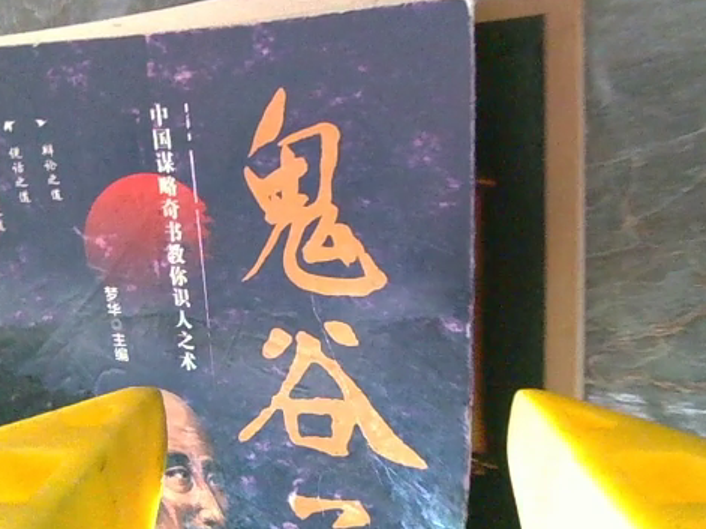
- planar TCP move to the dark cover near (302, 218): 0.8 centimetres left; 1.6 centimetres up.
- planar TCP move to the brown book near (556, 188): 4.4 centimetres right; 2.2 centimetres up.
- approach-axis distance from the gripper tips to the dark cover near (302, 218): 3.9 centimetres.
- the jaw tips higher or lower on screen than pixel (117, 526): Higher.
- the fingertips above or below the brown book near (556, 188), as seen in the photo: Below.
